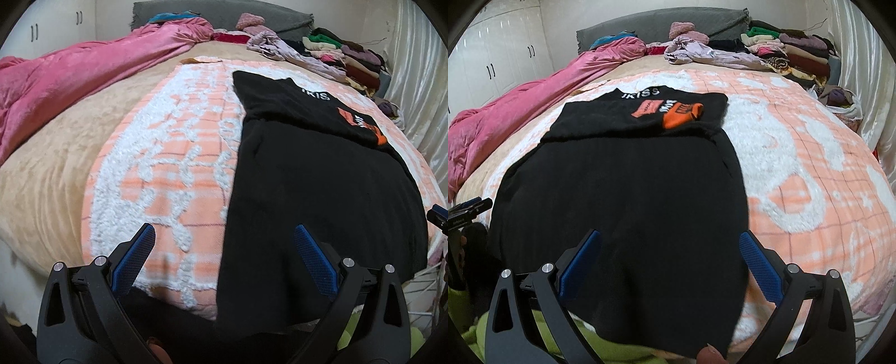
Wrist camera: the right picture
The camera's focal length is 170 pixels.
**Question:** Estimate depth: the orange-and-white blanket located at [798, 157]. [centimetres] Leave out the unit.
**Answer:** 19

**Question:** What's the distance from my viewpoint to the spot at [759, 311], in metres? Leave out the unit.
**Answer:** 0.10

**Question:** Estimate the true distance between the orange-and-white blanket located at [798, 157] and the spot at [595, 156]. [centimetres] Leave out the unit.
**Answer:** 29

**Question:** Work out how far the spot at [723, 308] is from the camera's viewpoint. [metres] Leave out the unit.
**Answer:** 0.10

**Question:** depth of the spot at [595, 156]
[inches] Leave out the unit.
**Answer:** 9

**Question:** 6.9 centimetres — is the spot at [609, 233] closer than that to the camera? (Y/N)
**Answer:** N

